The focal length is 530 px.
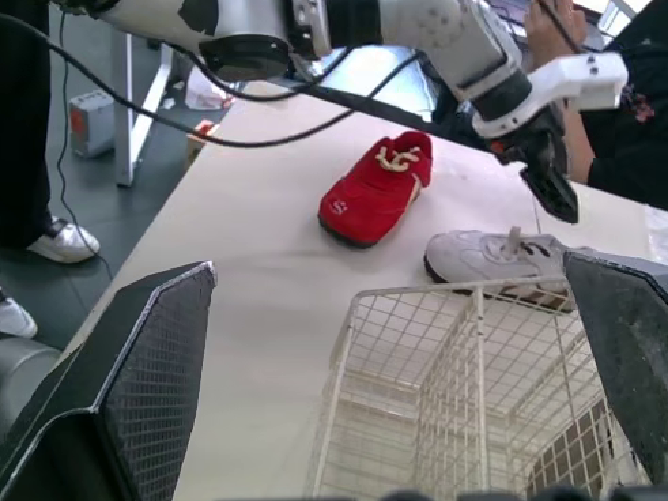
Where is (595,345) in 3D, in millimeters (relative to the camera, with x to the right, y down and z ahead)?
(46, 17, 92)

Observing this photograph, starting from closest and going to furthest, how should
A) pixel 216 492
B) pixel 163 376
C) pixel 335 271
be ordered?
pixel 163 376, pixel 216 492, pixel 335 271

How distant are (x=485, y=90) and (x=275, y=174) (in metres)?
0.263

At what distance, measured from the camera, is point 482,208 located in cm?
63.2

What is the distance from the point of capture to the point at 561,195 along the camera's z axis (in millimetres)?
435

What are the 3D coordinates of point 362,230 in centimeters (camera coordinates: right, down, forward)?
(2.8, -1.8, 51.6)

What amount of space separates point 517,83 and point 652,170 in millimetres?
609

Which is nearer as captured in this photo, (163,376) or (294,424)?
(163,376)

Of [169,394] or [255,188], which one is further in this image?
[255,188]

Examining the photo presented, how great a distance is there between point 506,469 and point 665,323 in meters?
0.359

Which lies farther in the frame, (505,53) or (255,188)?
(255,188)

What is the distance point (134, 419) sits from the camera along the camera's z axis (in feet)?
0.223

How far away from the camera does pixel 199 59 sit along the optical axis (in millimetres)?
379

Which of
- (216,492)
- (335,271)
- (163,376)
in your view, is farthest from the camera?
(335,271)

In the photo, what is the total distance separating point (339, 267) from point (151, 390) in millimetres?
436

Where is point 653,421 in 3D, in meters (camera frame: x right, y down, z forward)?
(0.046, 0.025, 0.073)

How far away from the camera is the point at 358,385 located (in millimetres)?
413

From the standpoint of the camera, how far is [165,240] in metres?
0.477

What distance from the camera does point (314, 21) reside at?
360 millimetres

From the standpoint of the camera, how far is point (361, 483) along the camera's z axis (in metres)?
0.357

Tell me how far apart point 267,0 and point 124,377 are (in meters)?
0.340

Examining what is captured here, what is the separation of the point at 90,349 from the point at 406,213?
1.777 ft

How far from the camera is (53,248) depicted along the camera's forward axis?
124.2cm
